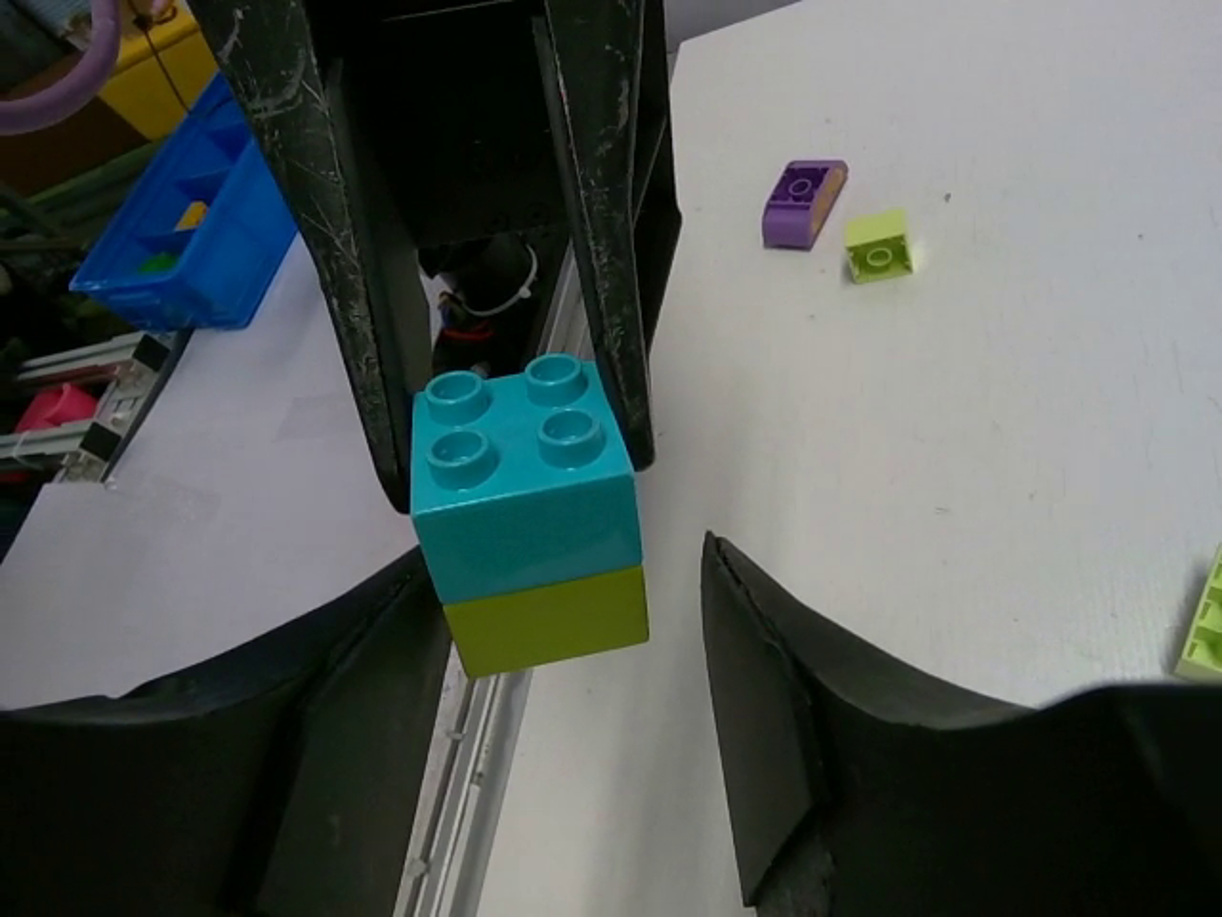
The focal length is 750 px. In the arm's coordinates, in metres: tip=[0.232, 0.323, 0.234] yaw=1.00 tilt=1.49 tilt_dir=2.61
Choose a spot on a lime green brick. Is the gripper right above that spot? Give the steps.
Lime green brick: pixel (587, 616)
Spot straight below the gripper: (579, 553)
Offset right in the picture ≈ 0.012 m
Offset up in the picture ≈ -0.022 m
Picture right, in the arm's axes = (cos(yaw), sin(yaw)) = (cos(1.00), sin(1.00)) = (0.540, 0.841)
Picture up, in the arm's axes = (-sin(yaw), cos(yaw)) = (-0.841, 0.540)
Move = offset right * picture right + offset up * picture up = 0.012 * (0.540, 0.841) + (-0.022) * (-0.841, 0.540) = (0.025, -0.002) m
Goal = tip + move = (0.232, 0.323) + (0.025, -0.002) = (0.257, 0.321) m
Distance to move = sqrt(0.025^2 + (-0.002)^2) = 0.025 m
Lined up (within 0.02 m)? 0.025 >= 0.02, so no
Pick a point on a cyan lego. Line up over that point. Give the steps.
Cyan lego: pixel (524, 488)
Spot straight below the gripper: (579, 553)
Offset right in the picture ≈ 0.015 m, ignoring height (the point only appears left of the landing spot because of the viewpoint)
Offset up in the picture ≈ -0.014 m, ignoring height (the point only appears above the landing spot because of the viewpoint)
Picture right, in the arm's axes = (cos(yaw), sin(yaw)) = (cos(1.00), sin(1.00)) = (0.540, 0.841)
Picture up, in the arm's axes = (-sin(yaw), cos(yaw)) = (-0.841, 0.540)
Move = offset right * picture right + offset up * picture up = 0.015 * (0.540, 0.841) + (-0.014) * (-0.841, 0.540) = (0.020, 0.005) m
Goal = tip + move = (0.232, 0.323) + (0.020, 0.005) = (0.252, 0.328) m
Distance to move = sqrt(0.020^2 + 0.005^2) = 0.021 m
Lined up to begin with (within 0.02 m)? 0.021 >= 0.02, so no
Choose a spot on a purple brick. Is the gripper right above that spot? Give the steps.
Purple brick: pixel (804, 195)
Spot straight below the gripper: (579, 553)
Offset right in the picture ≈ 0.047 m
Offset up in the picture ≈ 0.320 m
Picture right, in the arm's axes = (cos(yaw), sin(yaw)) = (cos(1.00), sin(1.00)) = (0.540, 0.841)
Picture up, in the arm's axes = (-sin(yaw), cos(yaw)) = (-0.841, 0.540)
Move = offset right * picture right + offset up * picture up = 0.047 * (0.540, 0.841) + 0.320 * (-0.841, 0.540) = (-0.244, 0.212) m
Goal = tip + move = (0.232, 0.323) + (-0.244, 0.212) = (-0.012, 0.535) m
Distance to move = sqrt((-0.244)^2 + 0.212^2) = 0.323 m
Lined up (within 0.02 m)? 0.323 >= 0.02, so no
